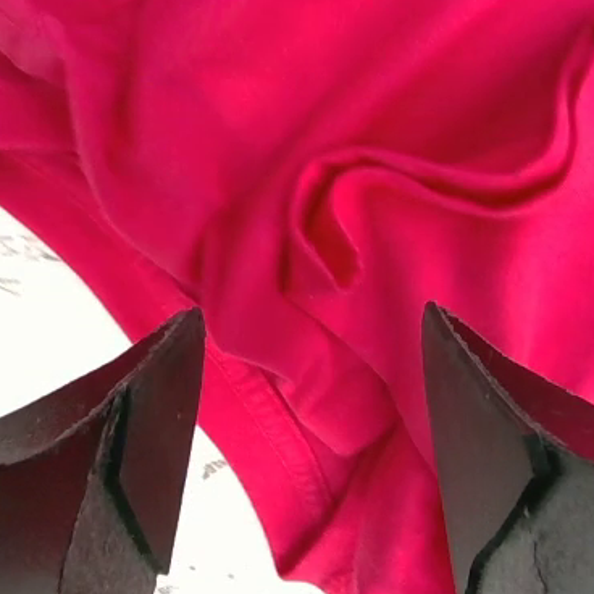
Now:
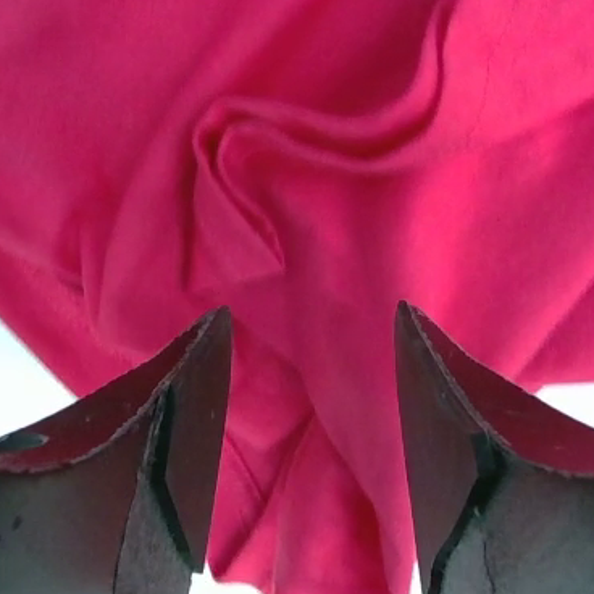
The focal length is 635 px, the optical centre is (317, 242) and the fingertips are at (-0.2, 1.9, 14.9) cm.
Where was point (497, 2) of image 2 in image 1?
out of view
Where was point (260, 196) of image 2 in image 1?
[366, 225]
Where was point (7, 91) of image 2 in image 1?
[161, 111]
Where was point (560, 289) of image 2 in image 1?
out of view
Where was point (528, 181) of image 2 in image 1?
out of view
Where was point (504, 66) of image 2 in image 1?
out of view
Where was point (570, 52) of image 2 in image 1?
out of view
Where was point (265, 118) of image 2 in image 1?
[389, 156]
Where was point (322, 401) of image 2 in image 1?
[410, 413]
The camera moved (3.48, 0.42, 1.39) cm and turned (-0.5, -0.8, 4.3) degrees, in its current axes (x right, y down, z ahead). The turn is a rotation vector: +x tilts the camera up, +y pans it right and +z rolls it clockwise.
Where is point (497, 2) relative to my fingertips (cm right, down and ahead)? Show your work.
Match in image 1: out of view, so can't triangulate
Depth ≈ 14.4 cm
Right of the camera = (x - centre x) * depth / focal length = (497 - 317) * 14.4 / 635 = 4.1 cm
Down from the camera = (y - centre y) * depth / focal length = (2 - 242) * 14.4 / 635 = -5.4 cm
From the fingertips = (right, down, depth) - fingertips = (4.1, -5.4, 14.4) - (-0.2, 1.9, 14.9) = (4.3, -7.3, -0.5) cm
Between the fingers? no
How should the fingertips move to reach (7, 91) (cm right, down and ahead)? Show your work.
Match in image 1: (161, 111)
Lens distortion: small
Without the rotation = (161, 111) rotated by (0.5, 0.8, -4.3) degrees = (161, 117)
Parallax in x = 161 - 7 = 154 px
Pixels from centre = 161 - 317 = -156 px
Depth = (focal length * move right - pixels from centre * move ahead) / parallax = (635 * 3.48 - (-156) * 1.39) / 154 = (2209.8 - (-216.84)) / 154 = 2426.64 / 154 = 15.8 cm
Right of the camera = (x - centre x) * depth / focal length = (7 - 317) * 15.8 / 635 = -7.7 cm
Down from the camera = (y - centre y) * depth / focal length = (91 - 242) * 15.8 / 635 = -3.8 cm
From the fingertips = (right, down, depth) - fingertips = (-7.7, -3.8, 15.8) - (-0.2, 1.9, 14.9) = (-7.5, -5.7, 0.9) cm
Between the fingers? no
